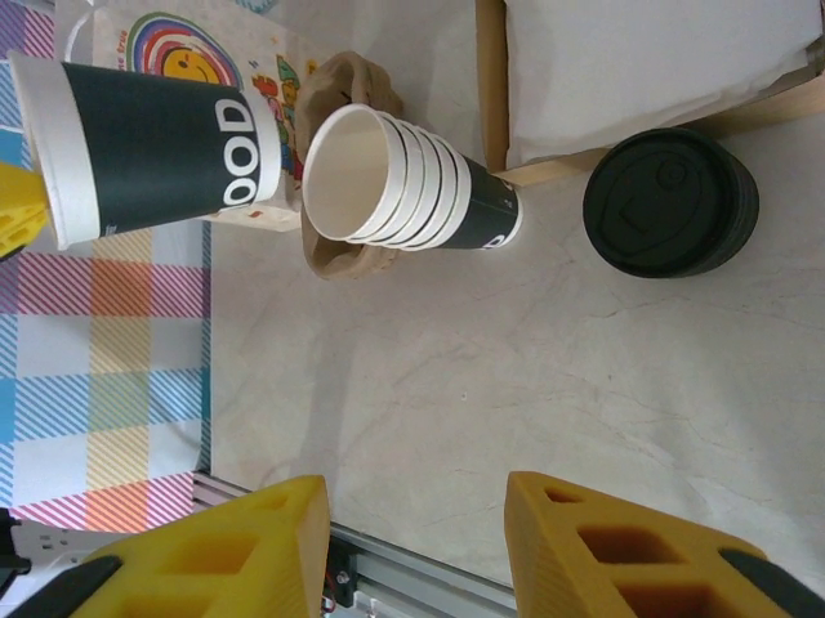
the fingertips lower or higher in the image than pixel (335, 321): lower
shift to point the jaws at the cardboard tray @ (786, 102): 21 cm to the right, 5 cm up
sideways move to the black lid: 14 cm to the right
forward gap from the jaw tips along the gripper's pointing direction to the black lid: 22 cm
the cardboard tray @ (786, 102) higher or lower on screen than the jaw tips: higher
